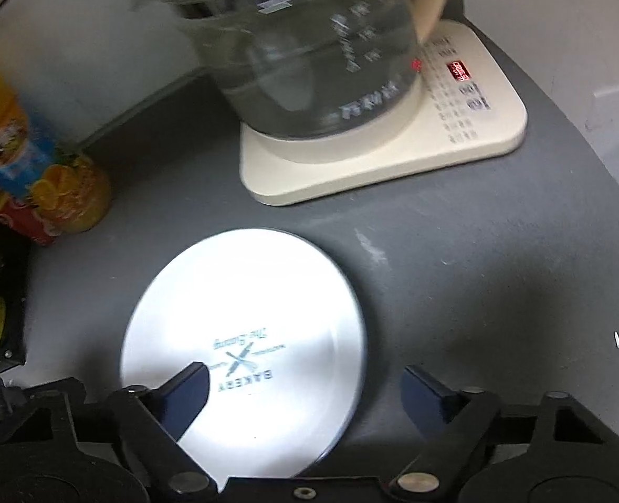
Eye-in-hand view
which farther the kettle @ x=310, y=45 vs the small plate @ x=242, y=344 = small plate
point x=401, y=70 compared to point x=9, y=288, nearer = point x=401, y=70
d(the kettle @ x=310, y=45, the small plate @ x=242, y=344) (cm) = 18.9
distance from camera to point x=463, y=190 (cm) = 25.7
farther from camera (point x=384, y=23 vs point x=365, y=132) = point x=365, y=132
point-to-point distance point x=384, y=23–point x=463, y=190 (cm) = 12.6
estimated 3D distance, point x=9, y=288 to point x=401, y=70 (cm) = 47.0
point x=387, y=386 observed depth (cm) = 21.8
